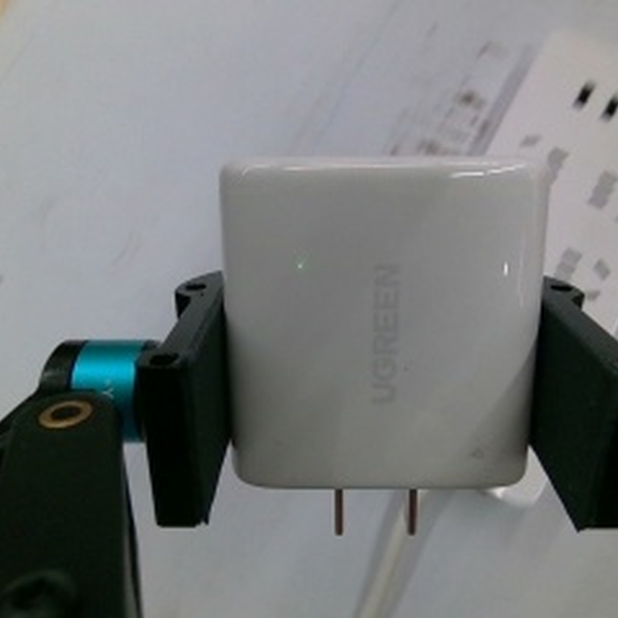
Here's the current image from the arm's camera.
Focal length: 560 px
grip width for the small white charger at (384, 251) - 0.049 meters
